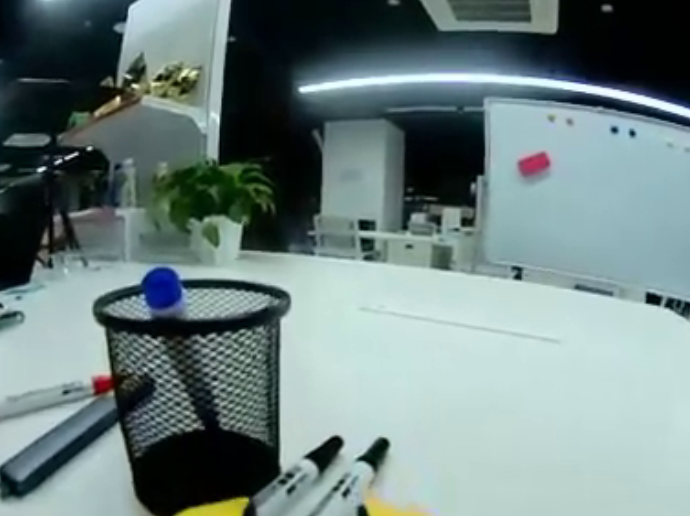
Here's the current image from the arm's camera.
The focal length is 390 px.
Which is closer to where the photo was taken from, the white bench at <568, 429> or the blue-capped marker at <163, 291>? blue-capped marker
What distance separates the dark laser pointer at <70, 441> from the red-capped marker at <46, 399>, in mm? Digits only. 75
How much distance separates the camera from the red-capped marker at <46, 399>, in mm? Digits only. 203
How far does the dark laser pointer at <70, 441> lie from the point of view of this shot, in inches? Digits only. 6.2
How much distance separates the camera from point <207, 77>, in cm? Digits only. 127.2
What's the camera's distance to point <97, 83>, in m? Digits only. 0.939
